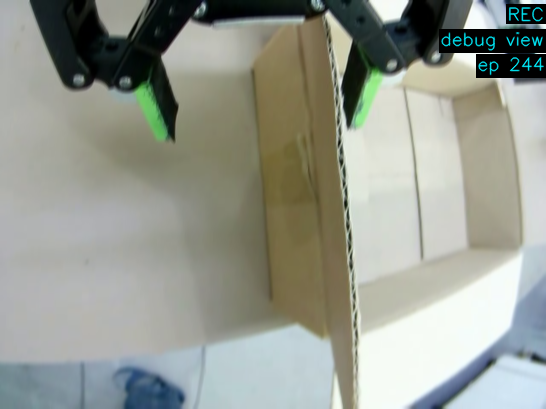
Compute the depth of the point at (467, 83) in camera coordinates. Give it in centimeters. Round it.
36 centimeters.
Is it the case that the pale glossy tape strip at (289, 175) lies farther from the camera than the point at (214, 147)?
No.
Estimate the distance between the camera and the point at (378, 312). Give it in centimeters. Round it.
25 centimeters.
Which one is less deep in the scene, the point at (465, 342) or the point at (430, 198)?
The point at (465, 342).
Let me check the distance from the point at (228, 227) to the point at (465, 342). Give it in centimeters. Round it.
29 centimeters.
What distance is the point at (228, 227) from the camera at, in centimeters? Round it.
29 centimeters.
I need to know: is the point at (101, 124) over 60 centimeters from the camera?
No.
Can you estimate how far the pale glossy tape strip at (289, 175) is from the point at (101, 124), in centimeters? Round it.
17 centimeters.
